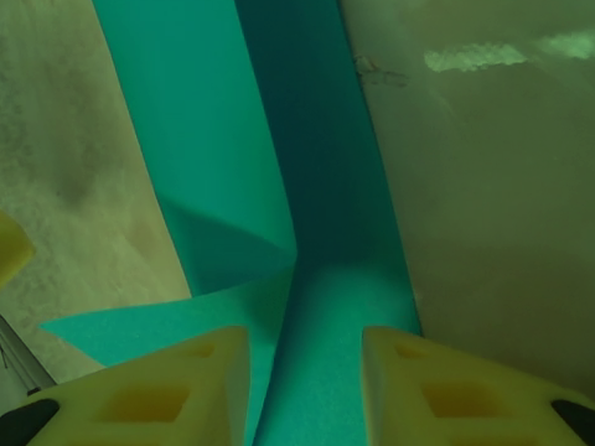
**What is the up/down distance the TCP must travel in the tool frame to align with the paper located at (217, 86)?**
3.8 cm up.

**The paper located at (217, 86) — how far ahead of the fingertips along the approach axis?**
About 4.6 cm.

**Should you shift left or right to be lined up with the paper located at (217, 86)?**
Left.

